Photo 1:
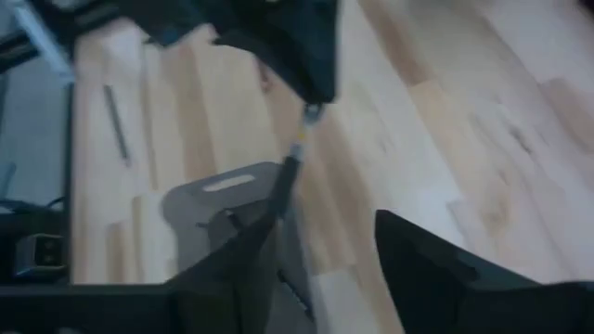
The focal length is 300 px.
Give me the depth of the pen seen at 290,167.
Its depth is about 17.5 cm.
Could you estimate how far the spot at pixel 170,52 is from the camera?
It's roughly 50.4 cm from the lens.
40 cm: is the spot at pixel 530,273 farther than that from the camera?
no
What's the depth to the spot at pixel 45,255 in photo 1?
About 37.8 cm.
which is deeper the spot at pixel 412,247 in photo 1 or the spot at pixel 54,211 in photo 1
The spot at pixel 54,211 in photo 1 lies farther out.
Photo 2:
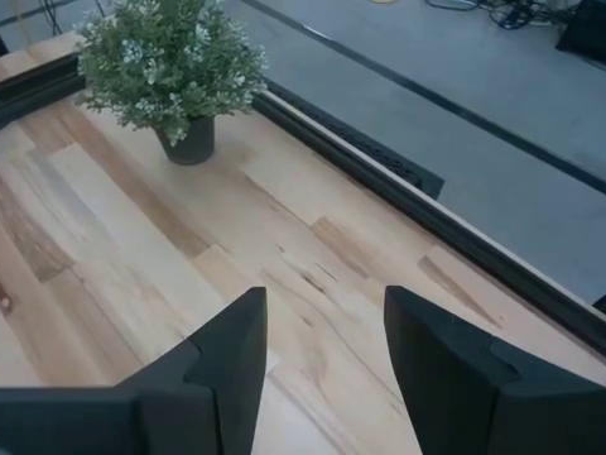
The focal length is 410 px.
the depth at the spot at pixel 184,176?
That's 52.2 cm.
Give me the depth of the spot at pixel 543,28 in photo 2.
Its depth is about 248.9 cm.
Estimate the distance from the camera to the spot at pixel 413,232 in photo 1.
I'd say 8.4 cm.
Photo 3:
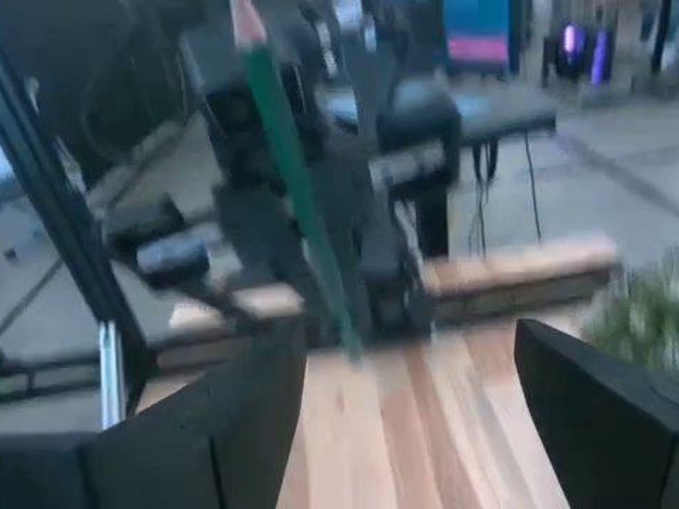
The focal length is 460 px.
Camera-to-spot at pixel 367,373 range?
Its depth is about 60.8 cm.
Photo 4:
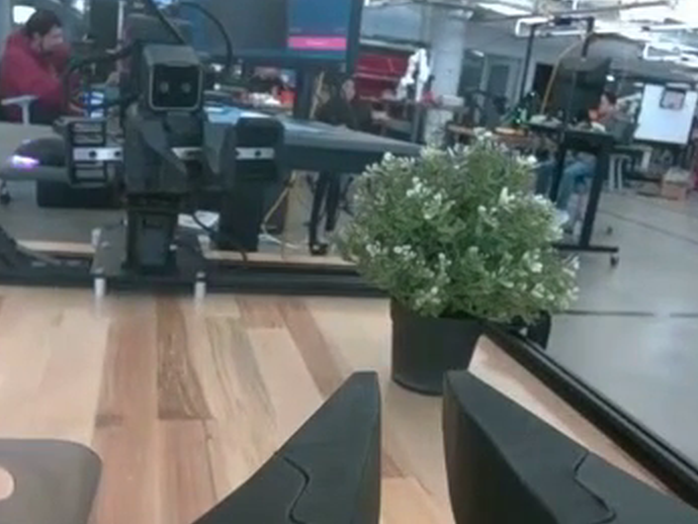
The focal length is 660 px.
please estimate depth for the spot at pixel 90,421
Estimated at 45.9 cm.
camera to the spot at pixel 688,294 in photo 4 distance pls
Maybe 435.1 cm.
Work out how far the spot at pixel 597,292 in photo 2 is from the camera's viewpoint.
140.6 cm from the camera.
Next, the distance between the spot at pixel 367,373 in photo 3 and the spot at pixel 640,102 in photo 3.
approx 437.5 cm
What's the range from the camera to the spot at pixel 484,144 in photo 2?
185.2 cm, roughly.
